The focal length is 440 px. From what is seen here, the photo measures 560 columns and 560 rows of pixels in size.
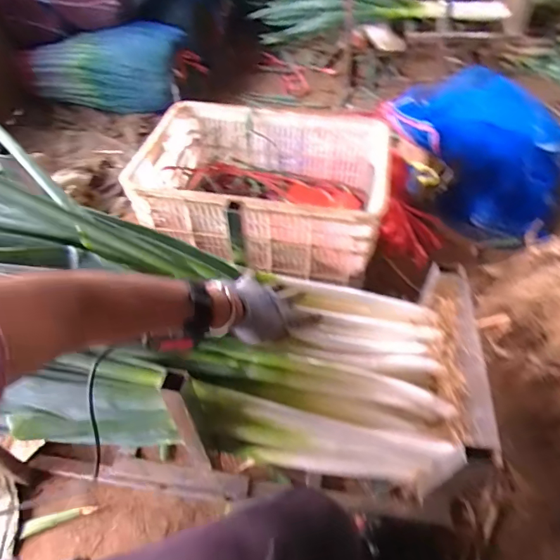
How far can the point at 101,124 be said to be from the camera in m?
1.597

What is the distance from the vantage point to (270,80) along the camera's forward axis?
68.95 inches

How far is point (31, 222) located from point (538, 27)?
174.4 cm

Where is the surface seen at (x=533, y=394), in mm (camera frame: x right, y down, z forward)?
(395, 178, 686)

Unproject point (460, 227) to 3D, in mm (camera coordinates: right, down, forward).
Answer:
(479, -138, 1164)

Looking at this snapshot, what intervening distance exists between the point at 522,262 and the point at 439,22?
109.9cm

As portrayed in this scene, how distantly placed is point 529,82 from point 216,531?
189.7 cm

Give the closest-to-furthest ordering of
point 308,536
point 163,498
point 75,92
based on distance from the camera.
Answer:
point 308,536
point 163,498
point 75,92

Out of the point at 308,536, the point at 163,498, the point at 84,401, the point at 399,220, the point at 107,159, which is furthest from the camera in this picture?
the point at 107,159

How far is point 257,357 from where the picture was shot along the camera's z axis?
0.567 m

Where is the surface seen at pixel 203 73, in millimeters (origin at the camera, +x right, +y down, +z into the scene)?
(-277, -745, 1584)

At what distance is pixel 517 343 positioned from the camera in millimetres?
825

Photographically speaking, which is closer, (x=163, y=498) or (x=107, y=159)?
(x=163, y=498)

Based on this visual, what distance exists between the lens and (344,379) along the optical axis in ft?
1.952

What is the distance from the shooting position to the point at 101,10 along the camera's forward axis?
1.444 metres

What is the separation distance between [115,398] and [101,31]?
1443 millimetres

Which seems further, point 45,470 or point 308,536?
point 45,470

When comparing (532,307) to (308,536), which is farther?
(532,307)

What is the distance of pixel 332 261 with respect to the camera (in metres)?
0.896

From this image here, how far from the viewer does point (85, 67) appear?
1.563m

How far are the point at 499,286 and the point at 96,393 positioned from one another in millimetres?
748

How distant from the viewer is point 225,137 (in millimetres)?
1082

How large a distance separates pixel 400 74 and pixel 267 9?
58.3 cm
